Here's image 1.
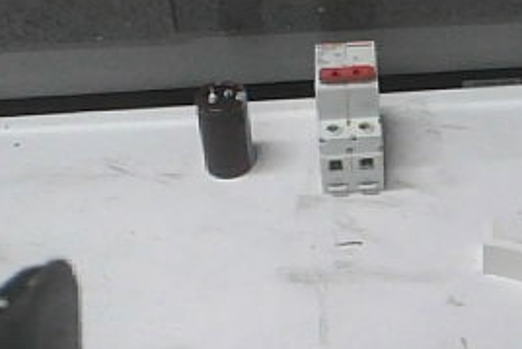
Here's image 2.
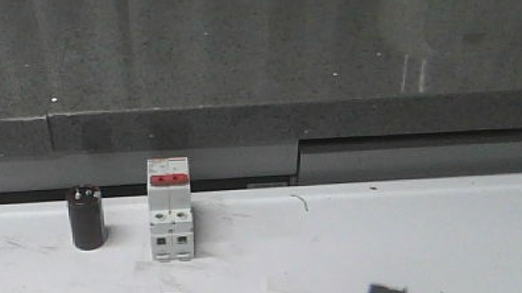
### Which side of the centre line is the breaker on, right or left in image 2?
left

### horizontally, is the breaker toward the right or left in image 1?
right

